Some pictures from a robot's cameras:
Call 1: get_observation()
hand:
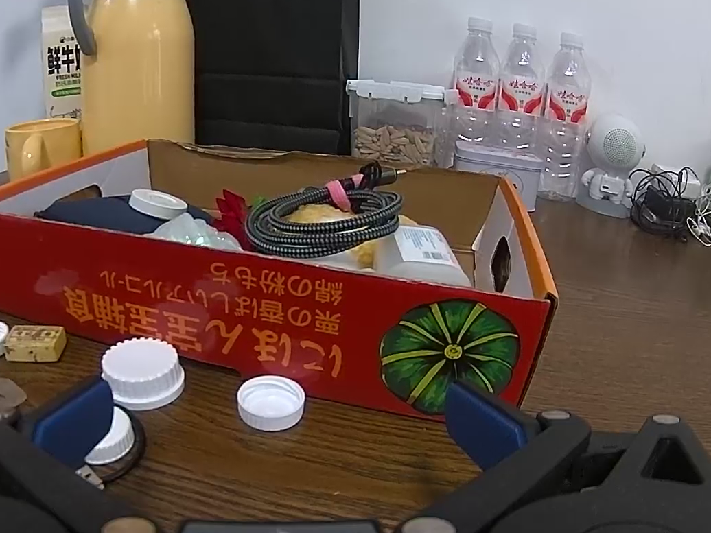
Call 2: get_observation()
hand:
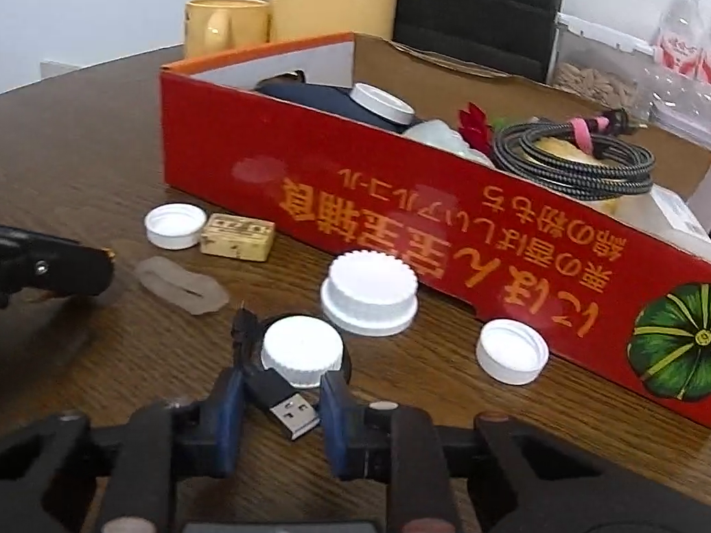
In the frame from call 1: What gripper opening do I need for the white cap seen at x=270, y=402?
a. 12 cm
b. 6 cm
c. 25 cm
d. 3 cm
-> d. 3 cm
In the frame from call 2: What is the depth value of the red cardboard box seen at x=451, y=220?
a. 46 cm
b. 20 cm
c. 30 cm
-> b. 20 cm
